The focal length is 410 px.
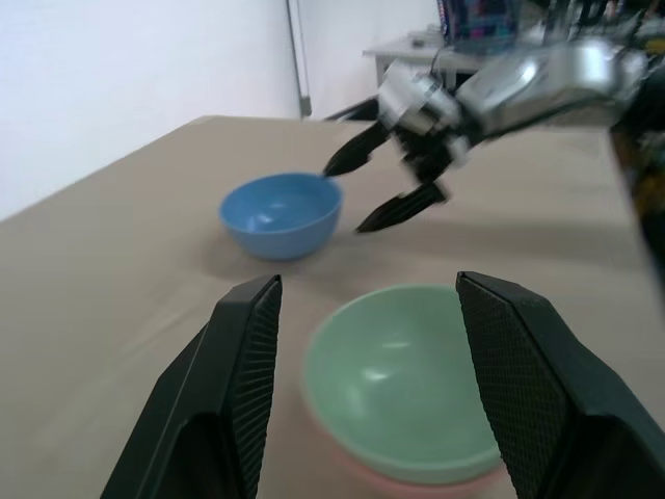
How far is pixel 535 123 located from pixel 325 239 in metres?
0.22

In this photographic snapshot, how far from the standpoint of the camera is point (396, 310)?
0.993 ft

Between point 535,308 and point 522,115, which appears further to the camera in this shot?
point 522,115

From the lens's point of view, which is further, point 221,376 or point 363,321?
point 363,321

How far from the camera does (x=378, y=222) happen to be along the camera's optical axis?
1.284 feet

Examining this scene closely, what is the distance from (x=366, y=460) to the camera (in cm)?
19.1

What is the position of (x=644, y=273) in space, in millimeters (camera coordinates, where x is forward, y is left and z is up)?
(371, -284, -20)

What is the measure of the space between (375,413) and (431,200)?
0.19m

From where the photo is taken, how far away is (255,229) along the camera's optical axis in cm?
47.4

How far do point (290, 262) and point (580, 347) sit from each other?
37.5 cm

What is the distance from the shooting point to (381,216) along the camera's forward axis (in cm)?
38.9

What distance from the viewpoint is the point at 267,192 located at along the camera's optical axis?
493 mm

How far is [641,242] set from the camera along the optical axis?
40.8cm

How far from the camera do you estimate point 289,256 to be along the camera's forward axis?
42.8 cm

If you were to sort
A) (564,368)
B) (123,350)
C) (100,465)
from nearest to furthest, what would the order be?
(564,368)
(100,465)
(123,350)

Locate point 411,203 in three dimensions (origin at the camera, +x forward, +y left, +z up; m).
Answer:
(0.375, -0.071, 0.044)

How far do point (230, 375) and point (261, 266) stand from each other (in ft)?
1.23
